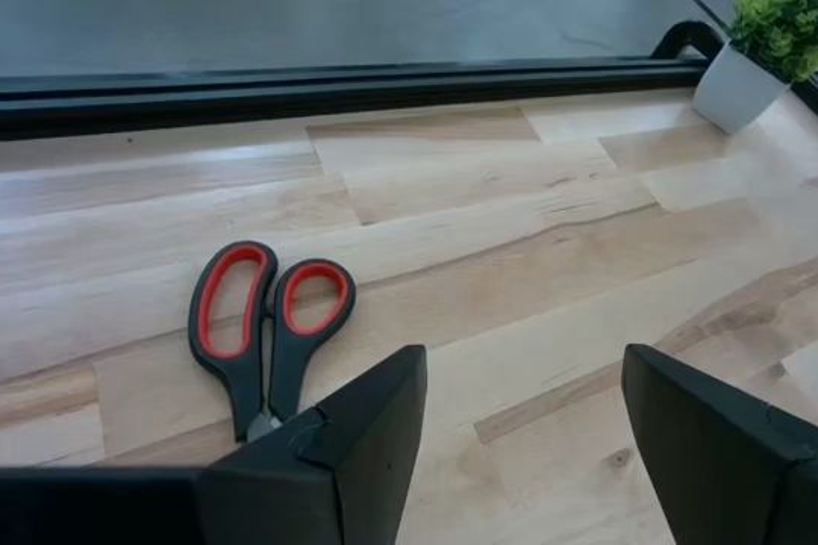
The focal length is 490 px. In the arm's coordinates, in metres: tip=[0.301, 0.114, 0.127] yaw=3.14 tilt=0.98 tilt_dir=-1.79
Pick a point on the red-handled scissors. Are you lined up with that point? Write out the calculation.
Red-handled scissors: pixel (235, 365)
Going straight down, the gripper lands at: (413, 488)
Gap right in the image ≈ -0.086 m
Gap up in the image ≈ 0.045 m
Image right, in the arm's axes = (cos(yaw), sin(yaw)) = (cos(3.14), sin(3.14)) = (-1.000, 0.002)
Image up, in the arm's axes = (-sin(yaw), cos(yaw)) = (-0.002, -1.000)
Move = gap right × image right + gap up × image up = -0.086 × (-1.000, 0.002) + 0.045 × (-0.002, -1.000) = (0.086, -0.045) m
Target = tip + move = (0.301, 0.114) + (0.086, -0.045) = (0.387, 0.069) m
Length of the move = √(0.086² + (-0.045)²) = 0.097 m
Lined up (within 0.02 m)? 0.097 ≥ 0.02, so no
